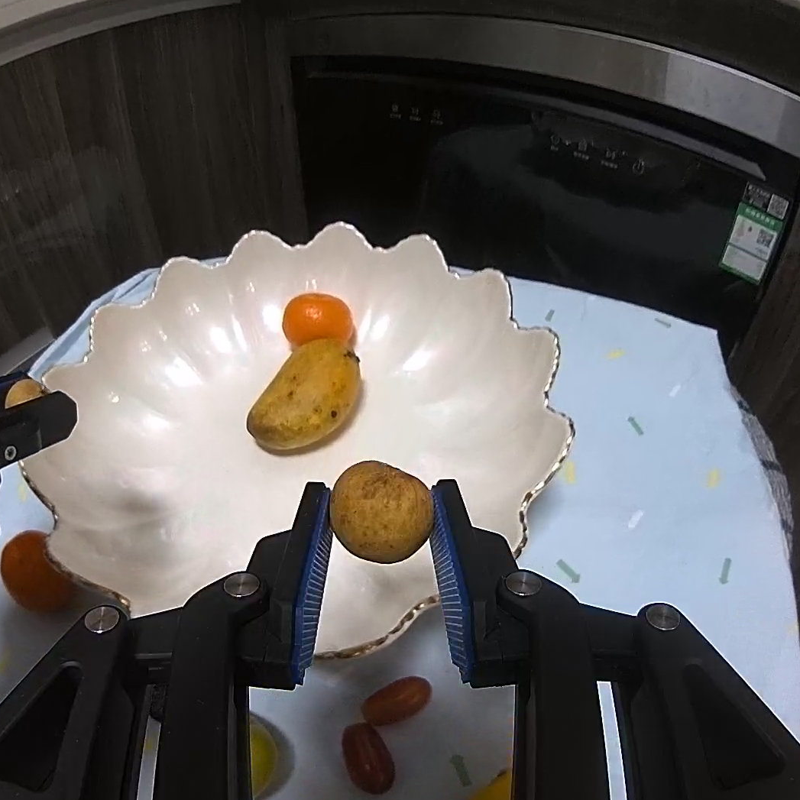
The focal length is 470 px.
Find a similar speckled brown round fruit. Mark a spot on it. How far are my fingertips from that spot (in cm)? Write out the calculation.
Where the fingertips would meet: at (382, 501), depth ≈ 12.9 cm
Similar speckled brown round fruit: at (382, 512), depth ≈ 10.1 cm
Forward = object depth - fingertip depth = 10.1 - 12.9 = -2.8 cm
Right of the fingertips ≈ 0.0 cm
Down from the fingertips ≈ -0.5 cm
Distance = √(forward² + right² + down²) = √((-2.8)² + 0.0² + (-0.5)²) = 2.8 cm
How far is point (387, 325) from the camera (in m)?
0.316
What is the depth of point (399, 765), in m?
0.145
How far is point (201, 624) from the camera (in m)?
0.062
